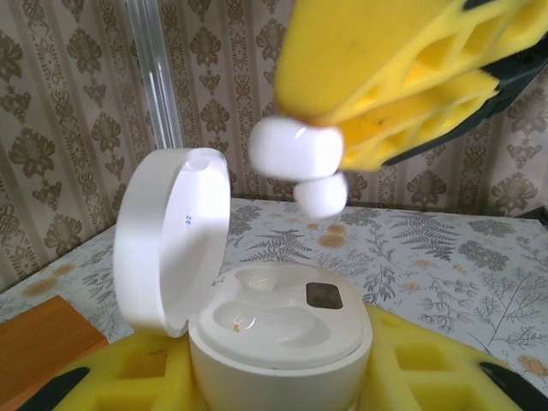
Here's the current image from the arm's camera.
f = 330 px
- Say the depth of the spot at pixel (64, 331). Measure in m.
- 0.341 m
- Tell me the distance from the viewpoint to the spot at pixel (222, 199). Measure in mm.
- 100 mm
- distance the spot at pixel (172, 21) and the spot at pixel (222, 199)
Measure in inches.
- 26.8 in
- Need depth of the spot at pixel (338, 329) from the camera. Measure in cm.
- 6.4 cm
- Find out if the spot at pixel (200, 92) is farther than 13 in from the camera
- yes
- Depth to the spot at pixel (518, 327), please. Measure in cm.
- 32.8 cm
